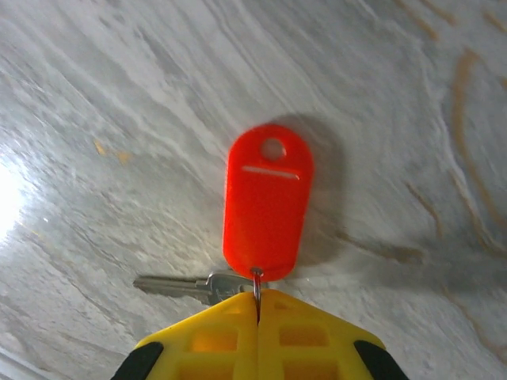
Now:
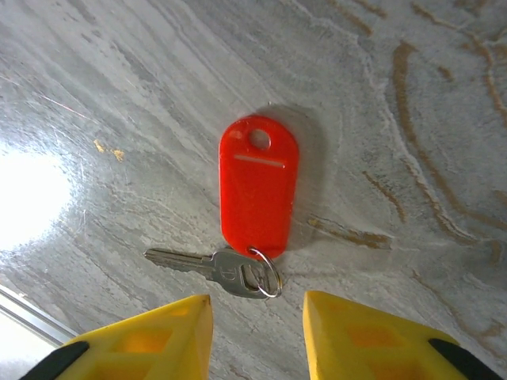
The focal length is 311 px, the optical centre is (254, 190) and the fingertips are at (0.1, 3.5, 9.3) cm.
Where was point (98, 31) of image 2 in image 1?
[122, 15]
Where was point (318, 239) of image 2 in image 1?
[344, 253]
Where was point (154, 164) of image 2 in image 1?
[167, 170]
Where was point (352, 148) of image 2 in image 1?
[398, 158]
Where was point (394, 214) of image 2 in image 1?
[431, 228]
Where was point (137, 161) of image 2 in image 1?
[146, 167]
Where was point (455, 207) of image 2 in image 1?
[495, 221]
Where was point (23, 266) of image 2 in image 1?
out of view
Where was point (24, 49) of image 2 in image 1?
[20, 31]
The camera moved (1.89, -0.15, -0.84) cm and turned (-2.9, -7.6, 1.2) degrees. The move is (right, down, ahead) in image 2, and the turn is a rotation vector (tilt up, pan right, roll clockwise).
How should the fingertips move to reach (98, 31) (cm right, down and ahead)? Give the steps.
Same point in image 1: (122, 15)
Lens distortion: small
Corrected for the turn = (122, 15) rotated by (2.9, 7.6, -1.2) degrees = (162, 5)
Parallax in x = 162 − 98 = 64 px
Pixels from centre = 162 − 254 = -92 px
Depth = (focal length × move right − pixels from centre × move ahead) ÷ parallax = (311 × 1.89 − (-92) × (-0.84)) ÷ 64 = (587.79 − 77.28) ÷ 64 = 510.51 ÷ 64 = 8.0 cm
Right of the camera = (x − centre x) × depth ÷ focal length = (98 − 254) × 8.0 ÷ 311 = -4.0 cm
Down from the camera = (y − centre y) × depth ÷ focal length = (31 − 190) × 8.0 ÷ 311 = -4.1 cm
From the fingertips = (right, down, depth) − fingertips = (-4.0, -4.1, 8.0) − (0.1, 3.5, 9.3) = (-4.1, -7.6, -1.3) cm
Is that point where the fingertips would close? no
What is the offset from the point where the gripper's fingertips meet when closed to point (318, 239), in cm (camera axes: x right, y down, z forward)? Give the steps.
Same point in image 1: (344, 253)
Lens distortion: small
Corrected for the turn = (344, 253) rotated by (2.9, 7.6, -1.2) degrees = (391, 237)
Parallax in x = 391 − 318 = 73 px
Pixels from centre = 391 − 254 = 137 px
Depth = (focal length × move right − pixels from centre × move ahead) ÷ parallax = (311 × 1.89 − 137 × (-0.84)) ÷ 73 = (587.79 − (-115.08)) ÷ 73 = 702.87 ÷ 73 = 9.6 cm
Right of the camera = (x − centre x) × depth ÷ focal length = (318 − 254) × 9.6 ÷ 311 = 2.0 cm
Down from the camera = (y − centre y) × depth ÷ focal length = (239 − 190) × 9.6 ÷ 311 = 1.5 cm
From the fingertips = (right, down, depth) − fingertips = (2.0, 1.5, 9.6) − (0.1, 3.5, 9.3) = (1.9, -2.0, 0.3) cm
Is that point where the fingertips would close? maybe
